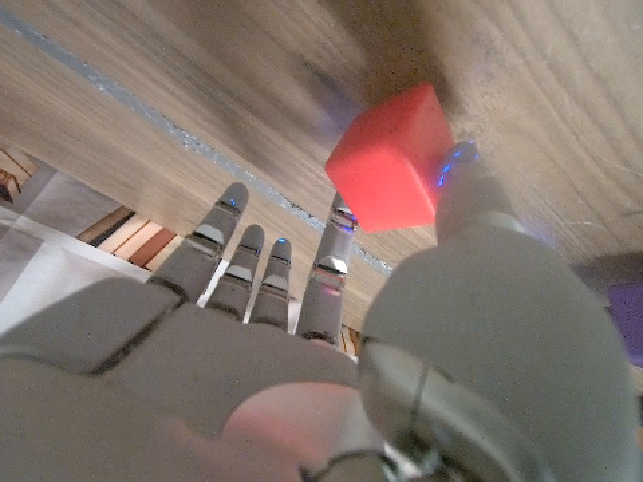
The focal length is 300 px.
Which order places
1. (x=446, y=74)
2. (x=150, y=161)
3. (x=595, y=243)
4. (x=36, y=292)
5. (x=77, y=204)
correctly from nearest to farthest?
(x=446, y=74) < (x=595, y=243) < (x=150, y=161) < (x=36, y=292) < (x=77, y=204)

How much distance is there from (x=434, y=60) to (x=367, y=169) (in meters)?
0.051

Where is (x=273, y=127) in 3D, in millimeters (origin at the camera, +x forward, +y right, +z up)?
(190, -30, 66)

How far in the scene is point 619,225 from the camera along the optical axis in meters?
0.170

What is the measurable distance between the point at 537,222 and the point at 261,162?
185mm

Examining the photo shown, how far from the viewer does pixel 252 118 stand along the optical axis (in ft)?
0.620

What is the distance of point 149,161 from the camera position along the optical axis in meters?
0.280

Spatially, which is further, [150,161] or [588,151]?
[150,161]

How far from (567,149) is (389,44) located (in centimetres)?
9.2

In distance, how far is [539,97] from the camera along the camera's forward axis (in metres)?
0.128

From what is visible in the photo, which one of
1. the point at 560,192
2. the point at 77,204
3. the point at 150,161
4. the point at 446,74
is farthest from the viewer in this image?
the point at 77,204

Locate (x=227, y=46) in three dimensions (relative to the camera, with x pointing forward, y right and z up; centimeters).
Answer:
(15.2, -4.8, 9.0)

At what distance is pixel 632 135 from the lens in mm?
129

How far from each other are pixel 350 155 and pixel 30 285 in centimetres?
44.3

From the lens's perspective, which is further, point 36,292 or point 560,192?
point 36,292

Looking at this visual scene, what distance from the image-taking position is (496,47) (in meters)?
0.118

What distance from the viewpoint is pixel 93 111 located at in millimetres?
240

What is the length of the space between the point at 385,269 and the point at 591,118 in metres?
0.204

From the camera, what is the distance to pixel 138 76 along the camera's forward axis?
190 millimetres

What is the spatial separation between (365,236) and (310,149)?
9.9 centimetres

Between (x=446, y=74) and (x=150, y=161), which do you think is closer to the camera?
(x=446, y=74)

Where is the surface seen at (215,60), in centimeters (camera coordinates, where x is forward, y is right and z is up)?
(16.1, -5.7, 8.9)

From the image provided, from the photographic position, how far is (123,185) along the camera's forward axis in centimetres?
35.3
